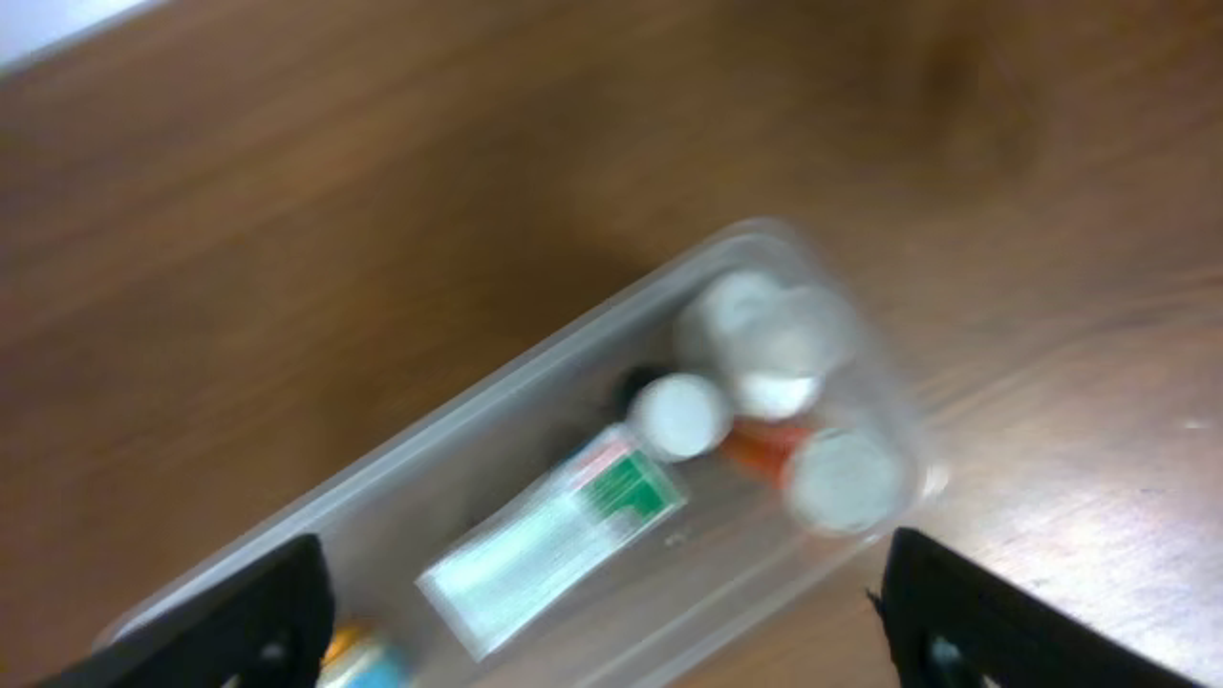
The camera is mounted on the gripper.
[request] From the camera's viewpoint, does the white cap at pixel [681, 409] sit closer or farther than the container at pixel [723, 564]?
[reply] Closer
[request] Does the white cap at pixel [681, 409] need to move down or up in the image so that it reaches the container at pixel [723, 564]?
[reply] Down
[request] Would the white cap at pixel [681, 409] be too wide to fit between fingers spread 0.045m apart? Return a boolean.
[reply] False
